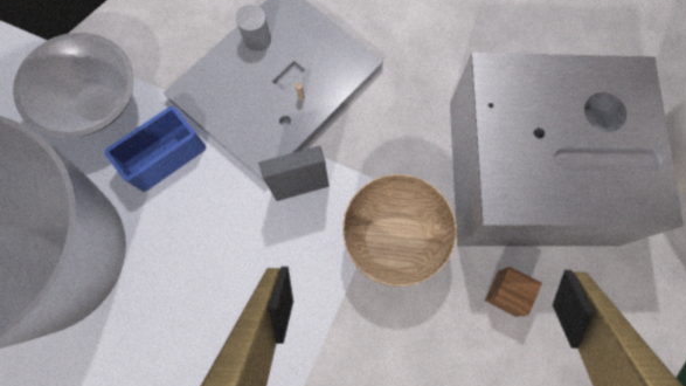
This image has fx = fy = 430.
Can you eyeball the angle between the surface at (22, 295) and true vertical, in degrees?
90 deg
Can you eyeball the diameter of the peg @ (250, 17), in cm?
2.6cm
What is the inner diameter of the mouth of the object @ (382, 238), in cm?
8.8cm
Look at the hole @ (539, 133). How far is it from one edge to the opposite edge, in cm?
0.9cm
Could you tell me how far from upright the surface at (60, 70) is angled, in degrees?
41 deg
